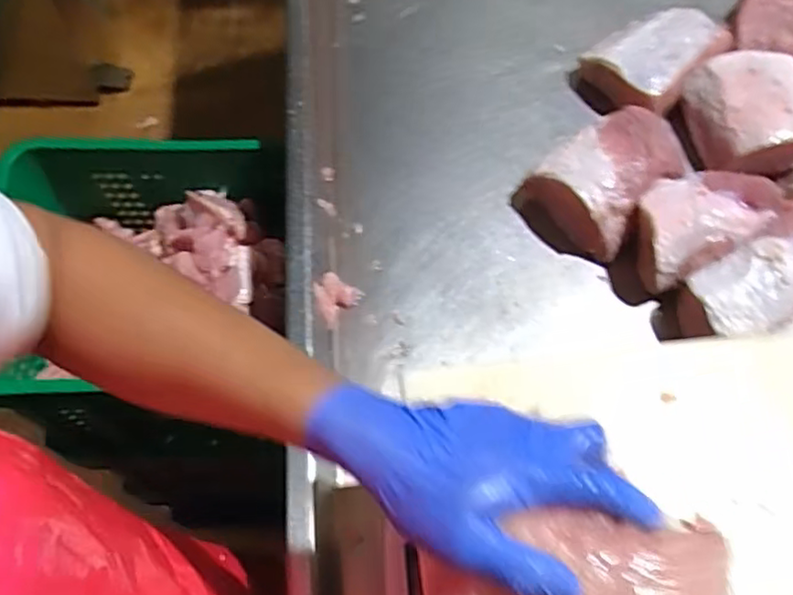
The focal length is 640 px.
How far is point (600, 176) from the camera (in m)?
0.665
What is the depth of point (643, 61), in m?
0.766
